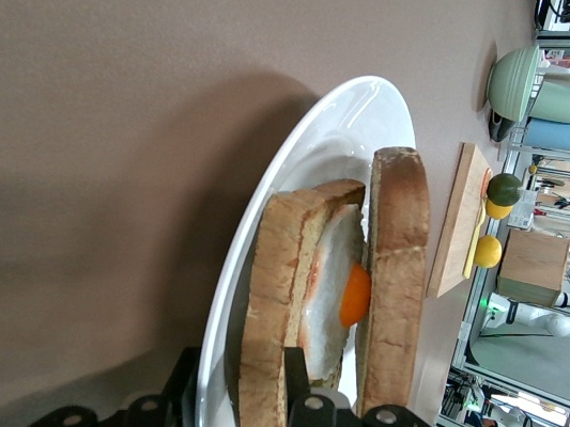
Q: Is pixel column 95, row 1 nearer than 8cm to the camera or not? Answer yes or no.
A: No
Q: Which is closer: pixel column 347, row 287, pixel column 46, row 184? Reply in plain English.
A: Pixel column 46, row 184 is nearer the lens.
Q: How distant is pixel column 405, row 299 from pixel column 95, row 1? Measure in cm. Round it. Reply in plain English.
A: Estimated: 14cm.
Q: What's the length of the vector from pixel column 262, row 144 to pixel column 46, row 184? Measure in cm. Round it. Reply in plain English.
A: It comes to 10cm.
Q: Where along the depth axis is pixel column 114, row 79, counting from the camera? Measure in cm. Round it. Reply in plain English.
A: About 12cm.
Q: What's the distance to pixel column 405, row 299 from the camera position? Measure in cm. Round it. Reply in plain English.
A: Its depth is about 16cm.
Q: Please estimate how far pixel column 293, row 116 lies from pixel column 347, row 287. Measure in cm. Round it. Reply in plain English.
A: ~9cm
